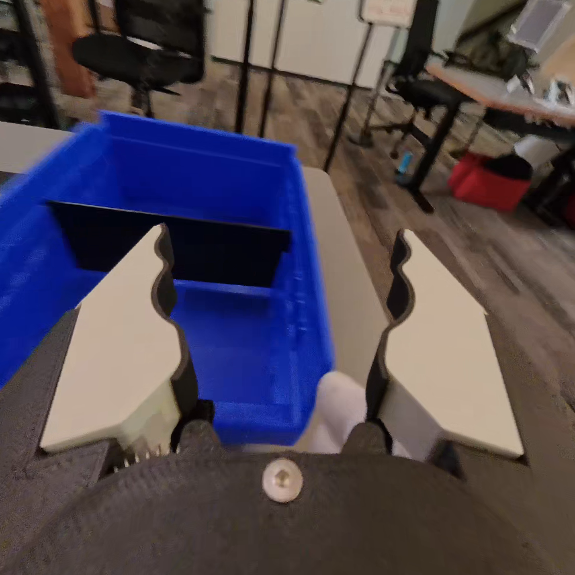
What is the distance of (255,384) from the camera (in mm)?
266

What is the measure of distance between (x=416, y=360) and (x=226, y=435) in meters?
0.160

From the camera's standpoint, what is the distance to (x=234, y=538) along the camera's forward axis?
47 millimetres

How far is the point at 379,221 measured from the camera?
6.334 ft

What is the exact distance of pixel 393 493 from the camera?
52 mm

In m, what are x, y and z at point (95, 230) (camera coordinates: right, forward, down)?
(-0.158, 0.262, -0.049)

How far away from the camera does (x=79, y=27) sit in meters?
2.011

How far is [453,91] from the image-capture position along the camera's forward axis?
1857 mm

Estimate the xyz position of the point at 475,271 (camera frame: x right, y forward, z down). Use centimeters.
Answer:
(102.2, 176.6, -9.8)

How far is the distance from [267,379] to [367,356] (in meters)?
0.099

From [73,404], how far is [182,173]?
0.354 meters

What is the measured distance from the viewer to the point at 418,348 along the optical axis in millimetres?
79

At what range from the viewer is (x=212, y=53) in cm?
369.1

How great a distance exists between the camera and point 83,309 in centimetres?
8.6

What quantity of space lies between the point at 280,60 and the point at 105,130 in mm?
4409

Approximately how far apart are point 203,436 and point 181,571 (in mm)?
19

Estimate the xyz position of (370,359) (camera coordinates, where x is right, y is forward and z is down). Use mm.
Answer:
(77, 308, 64)

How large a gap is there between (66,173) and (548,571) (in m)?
0.342
